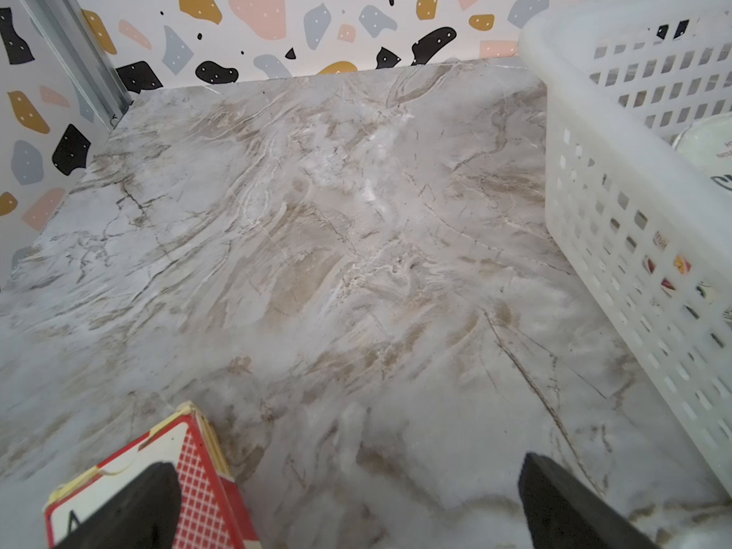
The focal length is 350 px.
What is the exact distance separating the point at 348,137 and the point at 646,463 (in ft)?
0.907

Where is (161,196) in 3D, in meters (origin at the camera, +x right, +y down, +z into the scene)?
(-0.166, -0.059, 0.281)

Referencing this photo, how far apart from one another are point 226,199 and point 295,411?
17.0 centimetres

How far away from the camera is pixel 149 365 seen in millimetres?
195

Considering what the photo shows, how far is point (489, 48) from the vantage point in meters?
0.390

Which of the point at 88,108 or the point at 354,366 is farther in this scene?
the point at 88,108

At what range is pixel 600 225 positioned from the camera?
168 millimetres

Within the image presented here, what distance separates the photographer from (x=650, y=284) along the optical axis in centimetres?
14.7

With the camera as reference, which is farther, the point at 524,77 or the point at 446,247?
the point at 524,77

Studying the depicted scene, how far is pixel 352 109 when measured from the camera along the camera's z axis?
0.337 m

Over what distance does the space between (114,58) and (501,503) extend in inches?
20.20

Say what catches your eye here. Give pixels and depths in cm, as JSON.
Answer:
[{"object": "red checked card box", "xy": [201, 493], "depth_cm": 13.8}]

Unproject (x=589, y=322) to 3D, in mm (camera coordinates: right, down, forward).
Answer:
(117, 24, 193)

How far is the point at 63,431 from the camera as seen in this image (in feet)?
0.579

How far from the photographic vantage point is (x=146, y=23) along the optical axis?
0.360 metres

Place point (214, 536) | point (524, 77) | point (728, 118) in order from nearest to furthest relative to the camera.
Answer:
point (214, 536)
point (728, 118)
point (524, 77)

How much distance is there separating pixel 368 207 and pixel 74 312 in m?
0.204

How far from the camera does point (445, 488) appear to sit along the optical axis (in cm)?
15.2
